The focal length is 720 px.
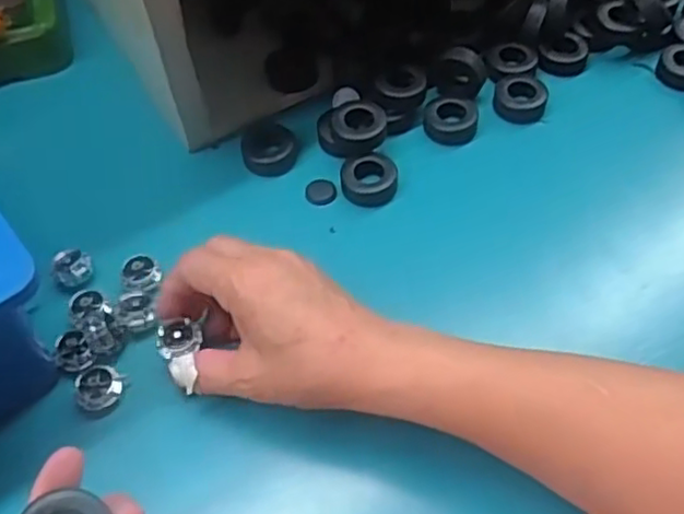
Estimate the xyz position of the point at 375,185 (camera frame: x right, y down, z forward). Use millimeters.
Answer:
(23, -49, 499)

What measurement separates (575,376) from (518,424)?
33 mm

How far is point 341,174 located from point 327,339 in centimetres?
18.3

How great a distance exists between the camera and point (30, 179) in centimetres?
51.2

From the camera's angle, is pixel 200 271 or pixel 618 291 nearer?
pixel 200 271

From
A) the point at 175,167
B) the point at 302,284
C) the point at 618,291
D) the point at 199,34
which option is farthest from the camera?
the point at 199,34

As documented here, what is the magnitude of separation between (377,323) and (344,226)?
5.44 inches

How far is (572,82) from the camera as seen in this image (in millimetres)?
583

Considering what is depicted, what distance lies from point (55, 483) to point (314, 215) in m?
0.248

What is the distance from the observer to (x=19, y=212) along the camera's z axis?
1.611ft

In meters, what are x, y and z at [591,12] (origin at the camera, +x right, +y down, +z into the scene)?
(0.208, -0.204, 0.603)

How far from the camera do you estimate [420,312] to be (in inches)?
18.72

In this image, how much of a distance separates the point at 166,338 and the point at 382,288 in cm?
14.9

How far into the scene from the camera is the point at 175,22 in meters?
0.444

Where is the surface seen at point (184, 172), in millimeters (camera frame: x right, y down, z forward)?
(-116, -62, 533)

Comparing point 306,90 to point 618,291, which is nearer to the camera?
point 618,291

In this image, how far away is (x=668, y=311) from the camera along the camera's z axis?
1.476ft

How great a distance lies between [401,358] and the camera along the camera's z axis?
34.0 centimetres

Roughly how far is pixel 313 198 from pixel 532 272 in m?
0.158

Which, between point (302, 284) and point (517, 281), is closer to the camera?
point (302, 284)

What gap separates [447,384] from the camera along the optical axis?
0.334 metres

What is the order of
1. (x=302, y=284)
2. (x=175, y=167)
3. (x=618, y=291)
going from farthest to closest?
(x=175, y=167), (x=618, y=291), (x=302, y=284)

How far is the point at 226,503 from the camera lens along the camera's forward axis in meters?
0.376
